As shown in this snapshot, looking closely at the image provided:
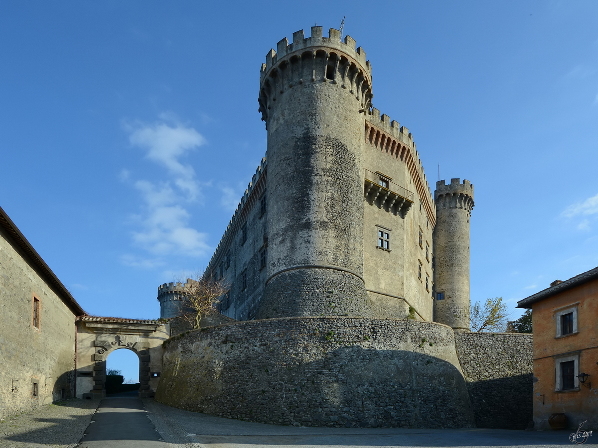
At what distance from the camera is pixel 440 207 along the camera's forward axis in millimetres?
51906

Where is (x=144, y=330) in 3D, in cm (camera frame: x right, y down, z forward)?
(-861, 592, 3039)

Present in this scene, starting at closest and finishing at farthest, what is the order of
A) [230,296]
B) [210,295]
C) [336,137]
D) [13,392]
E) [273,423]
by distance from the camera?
[13,392]
[273,423]
[336,137]
[210,295]
[230,296]

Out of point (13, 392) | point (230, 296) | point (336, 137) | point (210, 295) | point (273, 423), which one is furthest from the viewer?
point (230, 296)

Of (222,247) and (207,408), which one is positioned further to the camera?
(222,247)

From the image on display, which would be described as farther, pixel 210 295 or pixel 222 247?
pixel 222 247

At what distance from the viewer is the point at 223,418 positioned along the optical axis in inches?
895

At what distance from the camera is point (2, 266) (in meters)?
18.0

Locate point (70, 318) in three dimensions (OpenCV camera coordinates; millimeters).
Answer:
(-11933, 4932, 28531)

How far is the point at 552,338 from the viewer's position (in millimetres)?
23078

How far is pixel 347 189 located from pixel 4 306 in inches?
701

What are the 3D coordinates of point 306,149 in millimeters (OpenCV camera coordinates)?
(394, -4064, 29797)

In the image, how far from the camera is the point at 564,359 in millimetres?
22016

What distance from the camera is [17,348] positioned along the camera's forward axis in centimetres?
1908

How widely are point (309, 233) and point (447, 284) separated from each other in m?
25.2

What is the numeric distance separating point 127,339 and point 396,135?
2131 centimetres

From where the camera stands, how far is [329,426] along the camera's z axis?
70.1 feet

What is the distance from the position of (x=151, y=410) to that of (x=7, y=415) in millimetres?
7448

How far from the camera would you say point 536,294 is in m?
24.2

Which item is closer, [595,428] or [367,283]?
[595,428]

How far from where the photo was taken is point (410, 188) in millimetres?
38781

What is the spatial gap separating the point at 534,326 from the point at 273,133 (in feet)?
57.2

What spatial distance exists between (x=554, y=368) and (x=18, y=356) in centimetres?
2074
